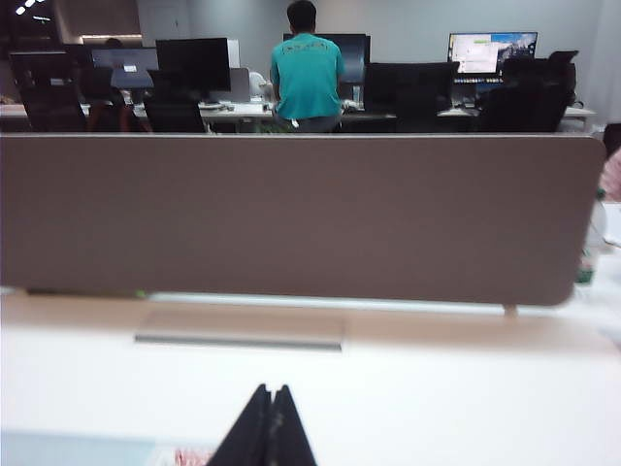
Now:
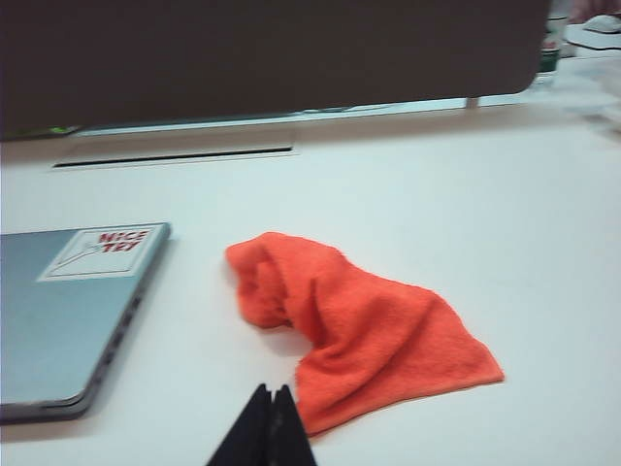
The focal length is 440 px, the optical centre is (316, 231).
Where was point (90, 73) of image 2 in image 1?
[176, 255]
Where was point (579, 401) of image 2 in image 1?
out of view
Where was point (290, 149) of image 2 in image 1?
[340, 346]
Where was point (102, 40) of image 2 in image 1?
[191, 233]
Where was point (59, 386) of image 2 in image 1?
out of view
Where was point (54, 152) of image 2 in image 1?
[133, 319]
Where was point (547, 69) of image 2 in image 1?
[584, 280]
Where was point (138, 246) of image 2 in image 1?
out of view
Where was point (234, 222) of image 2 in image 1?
hidden
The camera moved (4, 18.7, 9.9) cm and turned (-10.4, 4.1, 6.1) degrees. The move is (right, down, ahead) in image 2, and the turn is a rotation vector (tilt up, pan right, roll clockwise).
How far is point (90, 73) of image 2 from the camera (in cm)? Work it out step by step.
Same point in image 1: (176, 255)
Lens distortion: small
Without the rotation = (176, 255) rotated by (10.4, -4.1, -6.1) degrees = (139, 191)
Disparity in y = 191 − 73 = 118 px
Pixels from centre = 191 − 231 = -40 px
Depth = (focal length × move down − pixels from centre × move ahead) ÷ disparity = (440 × 18.7 − (-40) × 9.9) ÷ 118 = (8228 − (-396)) ÷ 118 = 8624 ÷ 118 = 73.1 cm
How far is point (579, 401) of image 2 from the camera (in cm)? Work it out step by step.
Same point in image 1: out of view, so can't triangulate
Depth ≈ 28.9 cm
